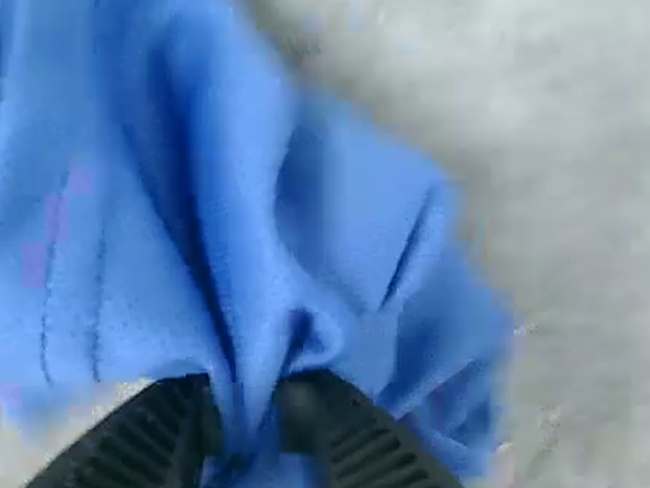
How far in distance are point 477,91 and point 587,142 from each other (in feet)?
0.176

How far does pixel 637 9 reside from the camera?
0.295 meters

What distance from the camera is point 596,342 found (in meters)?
0.301

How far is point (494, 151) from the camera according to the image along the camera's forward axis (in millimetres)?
285

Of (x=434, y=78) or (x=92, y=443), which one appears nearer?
(x=92, y=443)

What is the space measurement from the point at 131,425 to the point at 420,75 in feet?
0.684

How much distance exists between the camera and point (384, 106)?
27.3cm

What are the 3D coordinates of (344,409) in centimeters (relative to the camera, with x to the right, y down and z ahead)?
(0.3, 2.8, 11.4)

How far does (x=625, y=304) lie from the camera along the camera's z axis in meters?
0.303

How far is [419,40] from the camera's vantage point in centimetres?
27.5

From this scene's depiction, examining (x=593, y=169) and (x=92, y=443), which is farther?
(x=593, y=169)

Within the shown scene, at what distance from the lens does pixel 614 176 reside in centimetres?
29.8

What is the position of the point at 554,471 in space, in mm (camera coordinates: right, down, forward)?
(100, 100, 299)

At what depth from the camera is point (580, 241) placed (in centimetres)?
29.6

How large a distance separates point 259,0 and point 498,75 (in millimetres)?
103

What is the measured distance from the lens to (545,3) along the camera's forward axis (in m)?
0.287

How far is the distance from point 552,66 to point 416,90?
0.060 metres

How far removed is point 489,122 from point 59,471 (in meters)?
0.234

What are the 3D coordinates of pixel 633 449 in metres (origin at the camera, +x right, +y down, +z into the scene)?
(0.137, 0.092, 0.308)

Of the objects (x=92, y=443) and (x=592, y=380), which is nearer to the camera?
(x=92, y=443)

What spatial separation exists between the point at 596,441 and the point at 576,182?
0.115 meters
